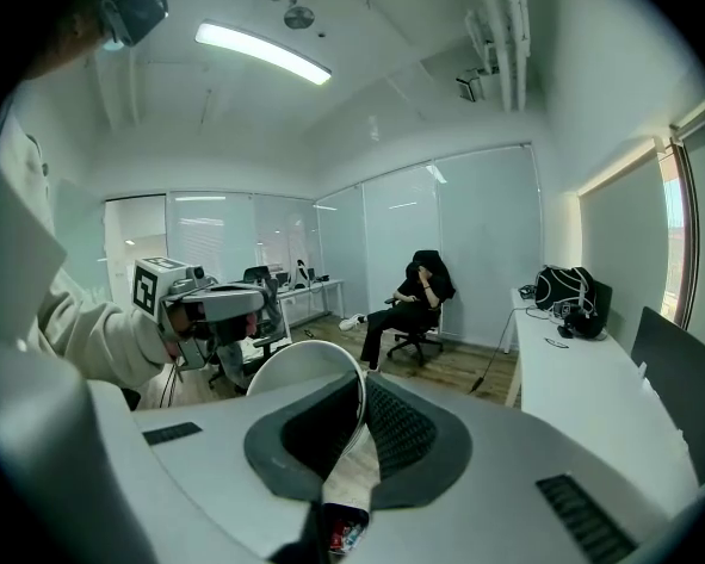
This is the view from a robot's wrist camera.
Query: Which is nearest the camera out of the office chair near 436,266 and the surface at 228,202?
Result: office chair near 436,266
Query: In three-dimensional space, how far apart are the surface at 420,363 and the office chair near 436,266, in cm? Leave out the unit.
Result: 106.6
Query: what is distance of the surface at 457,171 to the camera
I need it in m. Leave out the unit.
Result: 1.756
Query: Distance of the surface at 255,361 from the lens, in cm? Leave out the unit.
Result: 129.8
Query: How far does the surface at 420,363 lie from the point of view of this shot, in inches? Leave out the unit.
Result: 68.0
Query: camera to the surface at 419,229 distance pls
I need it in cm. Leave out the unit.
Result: 220.9
